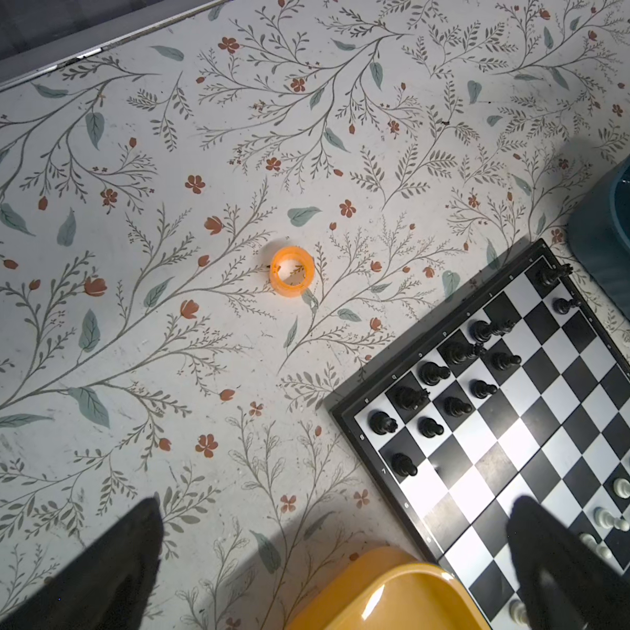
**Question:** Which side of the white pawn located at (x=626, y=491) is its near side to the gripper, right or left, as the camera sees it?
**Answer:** Left.

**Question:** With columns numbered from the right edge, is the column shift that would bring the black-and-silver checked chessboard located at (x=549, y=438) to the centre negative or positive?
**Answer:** Positive.

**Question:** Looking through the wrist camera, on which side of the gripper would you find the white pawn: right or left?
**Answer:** Right.

